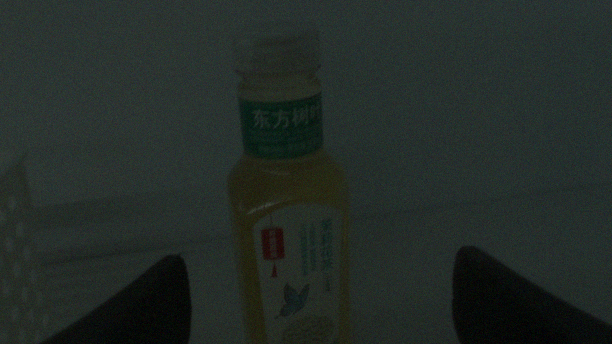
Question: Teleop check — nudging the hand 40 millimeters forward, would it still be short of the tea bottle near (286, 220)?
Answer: Yes

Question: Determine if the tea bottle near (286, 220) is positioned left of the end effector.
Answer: Yes

